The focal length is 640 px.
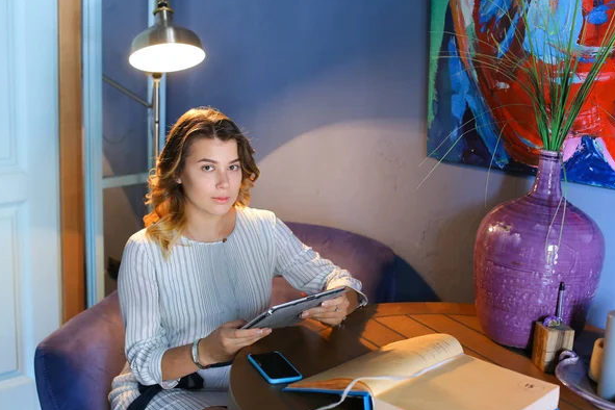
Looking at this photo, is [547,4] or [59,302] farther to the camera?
[59,302]

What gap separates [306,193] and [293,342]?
1021 mm

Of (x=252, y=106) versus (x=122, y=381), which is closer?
(x=122, y=381)

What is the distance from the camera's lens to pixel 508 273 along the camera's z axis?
119 centimetres

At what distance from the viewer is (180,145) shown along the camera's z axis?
1.44 metres

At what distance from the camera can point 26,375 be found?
226 cm

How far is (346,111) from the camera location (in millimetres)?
2022

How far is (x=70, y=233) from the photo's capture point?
2269mm

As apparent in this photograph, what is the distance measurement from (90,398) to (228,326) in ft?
1.27

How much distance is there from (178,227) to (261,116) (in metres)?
0.96

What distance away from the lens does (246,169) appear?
152cm

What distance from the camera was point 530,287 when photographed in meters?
1.17

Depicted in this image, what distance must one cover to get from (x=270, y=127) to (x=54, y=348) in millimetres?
1193

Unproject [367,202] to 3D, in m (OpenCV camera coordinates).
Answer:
(0.19, -0.01, 2.01)

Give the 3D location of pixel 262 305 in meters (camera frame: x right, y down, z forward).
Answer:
(-0.11, 0.25, 1.58)

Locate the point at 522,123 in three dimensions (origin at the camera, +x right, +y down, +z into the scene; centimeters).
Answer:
(50, -19, 149)

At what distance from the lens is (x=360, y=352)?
3.96 feet

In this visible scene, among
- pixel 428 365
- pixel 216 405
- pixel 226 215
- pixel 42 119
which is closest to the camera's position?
pixel 428 365

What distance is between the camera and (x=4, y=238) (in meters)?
2.13

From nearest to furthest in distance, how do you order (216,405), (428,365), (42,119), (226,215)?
(428,365)
(216,405)
(226,215)
(42,119)

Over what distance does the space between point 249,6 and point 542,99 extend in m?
1.38

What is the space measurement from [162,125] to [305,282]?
135 cm

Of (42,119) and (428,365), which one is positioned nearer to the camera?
(428,365)
